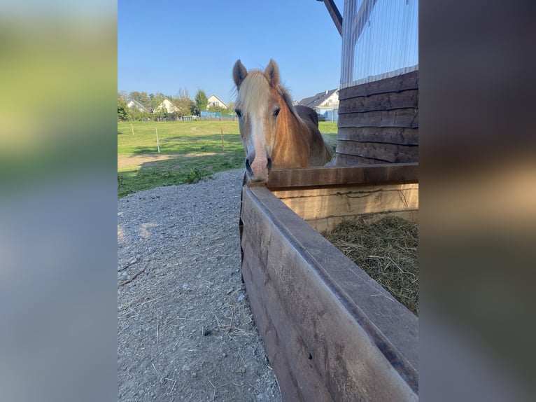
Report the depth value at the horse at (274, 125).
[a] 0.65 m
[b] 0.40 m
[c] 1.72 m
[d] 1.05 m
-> [c] 1.72 m
